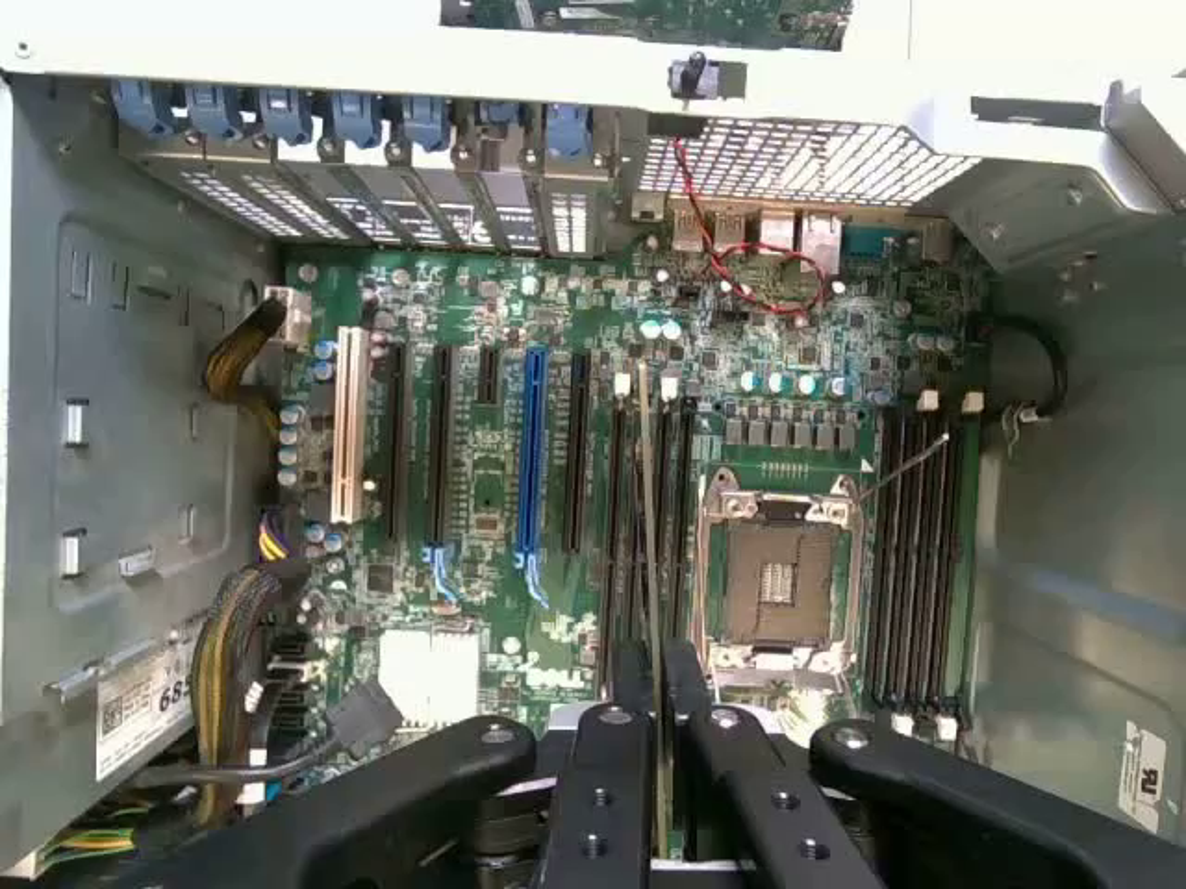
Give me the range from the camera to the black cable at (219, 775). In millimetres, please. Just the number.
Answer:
256
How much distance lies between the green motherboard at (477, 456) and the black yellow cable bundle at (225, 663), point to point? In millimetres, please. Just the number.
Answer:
131
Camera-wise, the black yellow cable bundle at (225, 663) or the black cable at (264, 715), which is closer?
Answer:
black yellow cable bundle
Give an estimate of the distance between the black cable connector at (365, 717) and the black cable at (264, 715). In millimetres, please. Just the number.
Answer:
66
